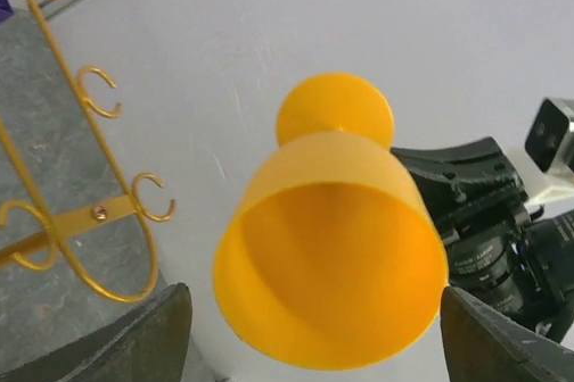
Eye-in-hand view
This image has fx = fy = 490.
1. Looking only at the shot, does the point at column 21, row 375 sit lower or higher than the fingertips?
Lower
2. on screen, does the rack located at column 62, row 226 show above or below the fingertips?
Above
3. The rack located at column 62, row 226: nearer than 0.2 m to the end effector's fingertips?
Yes
